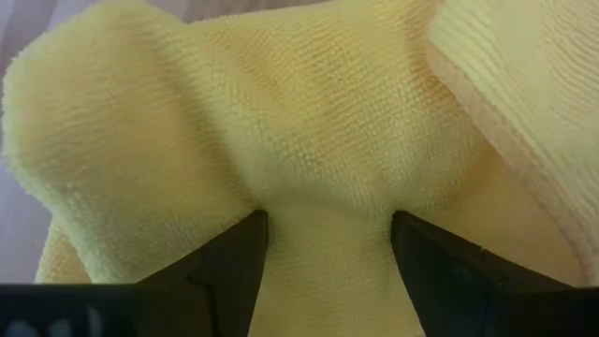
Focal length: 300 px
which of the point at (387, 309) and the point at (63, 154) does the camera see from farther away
point at (387, 309)
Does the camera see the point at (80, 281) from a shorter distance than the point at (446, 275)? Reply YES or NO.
NO.
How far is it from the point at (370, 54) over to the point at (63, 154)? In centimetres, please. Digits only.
8.6
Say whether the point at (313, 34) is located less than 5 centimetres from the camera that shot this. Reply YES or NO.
NO.
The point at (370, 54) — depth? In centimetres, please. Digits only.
9.1
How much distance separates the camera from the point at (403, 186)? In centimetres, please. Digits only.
9.8
